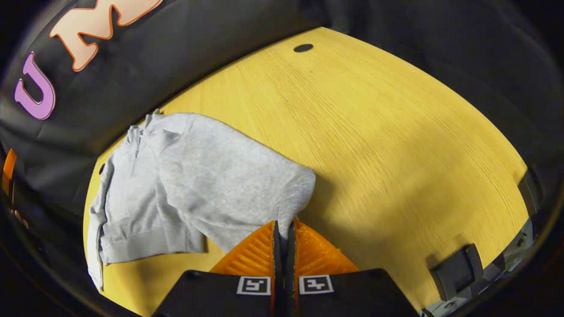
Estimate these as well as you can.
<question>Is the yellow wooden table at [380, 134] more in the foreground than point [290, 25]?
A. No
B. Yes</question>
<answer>B</answer>
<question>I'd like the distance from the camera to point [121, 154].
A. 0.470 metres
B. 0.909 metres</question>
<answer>A</answer>
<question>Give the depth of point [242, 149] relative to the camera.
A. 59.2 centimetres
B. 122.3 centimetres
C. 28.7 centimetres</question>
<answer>C</answer>
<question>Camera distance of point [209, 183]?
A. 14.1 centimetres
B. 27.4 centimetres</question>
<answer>B</answer>
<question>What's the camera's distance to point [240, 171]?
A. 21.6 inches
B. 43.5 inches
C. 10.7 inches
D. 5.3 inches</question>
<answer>C</answer>
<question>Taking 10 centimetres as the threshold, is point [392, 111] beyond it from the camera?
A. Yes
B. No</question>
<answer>A</answer>
